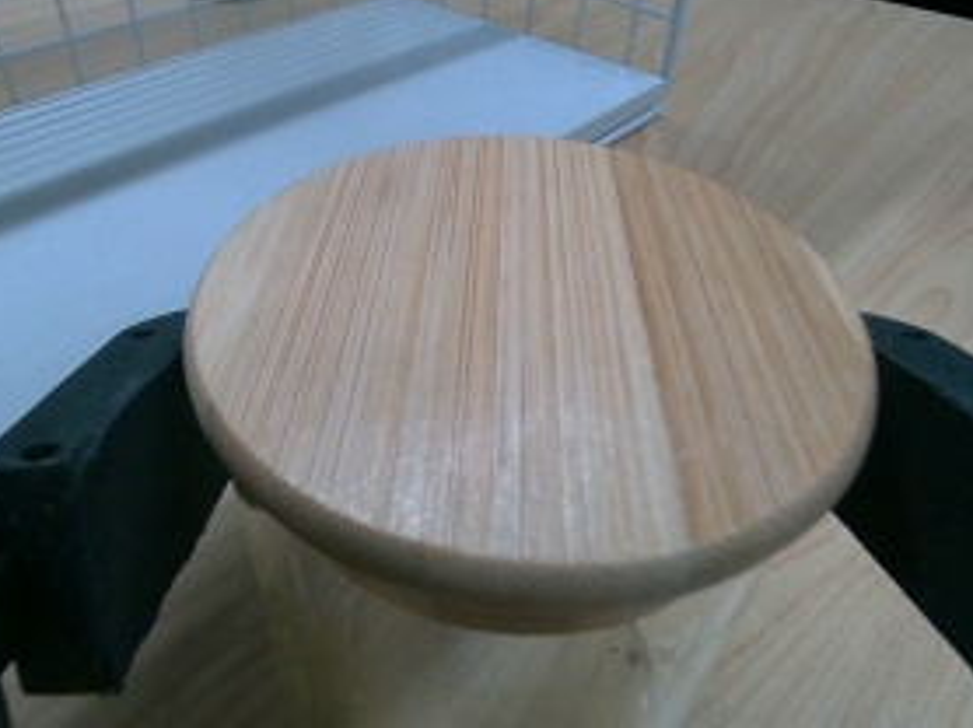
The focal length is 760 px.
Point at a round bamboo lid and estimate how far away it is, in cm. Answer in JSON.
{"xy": [530, 365], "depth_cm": 6.7}
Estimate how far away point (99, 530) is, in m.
0.07
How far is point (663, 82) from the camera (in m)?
0.30
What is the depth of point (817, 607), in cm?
14.3
